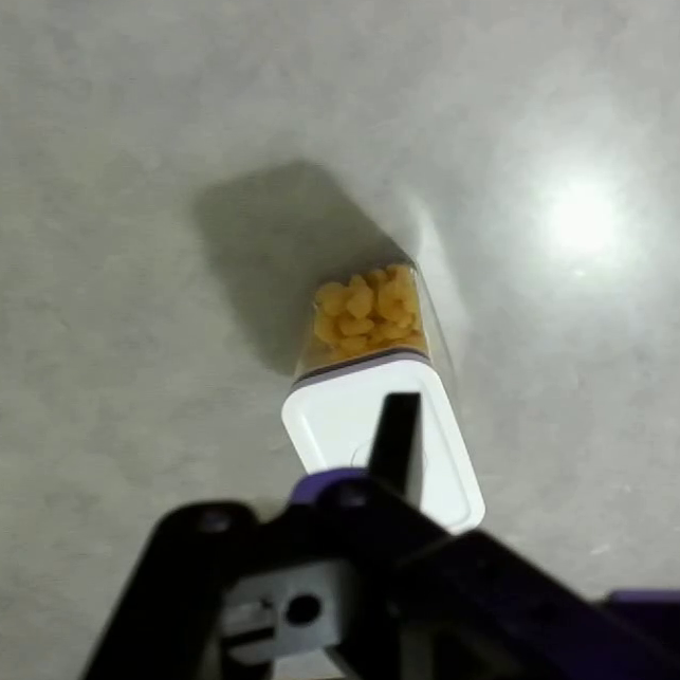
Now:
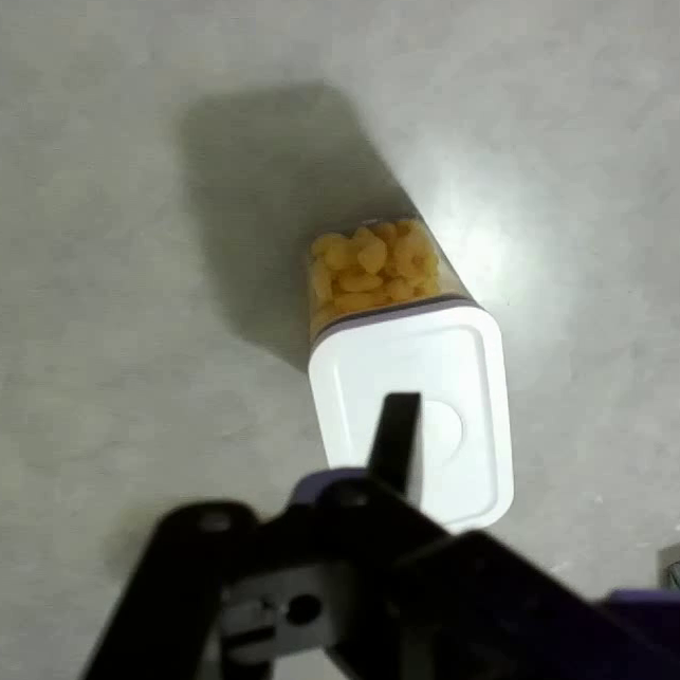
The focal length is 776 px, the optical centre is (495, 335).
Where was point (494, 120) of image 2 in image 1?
[461, 170]
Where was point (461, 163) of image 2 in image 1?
[438, 210]
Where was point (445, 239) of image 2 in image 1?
[433, 276]
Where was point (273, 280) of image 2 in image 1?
[293, 324]
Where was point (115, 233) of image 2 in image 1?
[160, 298]
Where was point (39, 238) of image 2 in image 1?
[104, 308]
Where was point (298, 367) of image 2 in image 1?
hidden
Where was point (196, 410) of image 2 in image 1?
[249, 431]
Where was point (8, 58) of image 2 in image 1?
[56, 177]
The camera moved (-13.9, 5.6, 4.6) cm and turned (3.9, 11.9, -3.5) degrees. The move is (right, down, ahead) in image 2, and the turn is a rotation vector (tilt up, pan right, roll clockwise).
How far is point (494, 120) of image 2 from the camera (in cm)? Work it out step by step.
Match in image 1: (461, 170)
Lens distortion: small
With the camera's turn undone = (461, 170) rotated by (-3.9, -11.9, 3.5) degrees = (306, 214)
Parallax in x = 306 - 494 = -188 px
Pixels from centre = 306 - 495 = -189 px
Depth = (focal length * move right - pixels from centre * move ahead) / parallax = (776 * (-13.9) - (-189) * 4.6) / (-188) = (-10786.4 - (-869.4)) / (-188) = -9917 / (-188) = 52.8 cm
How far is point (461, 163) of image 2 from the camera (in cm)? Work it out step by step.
Match in image 1: (438, 210)
Lens distortion: small
With the camera's turn undone = (438, 210) rotated by (-3.9, -11.9, 3.5) degrees = (279, 252)
Parallax in x = 279 - 461 = -182 px
Pixels from centre = 279 - 495 = -216 px
Depth = (focal length * move right - pixels from centre * move ahead) / parallax = (776 * (-13.9) - (-216) * 4.6) / (-182) = (-10786.4 - (-993.6)) / (-182) = -9792.8 / (-182) = 53.8 cm
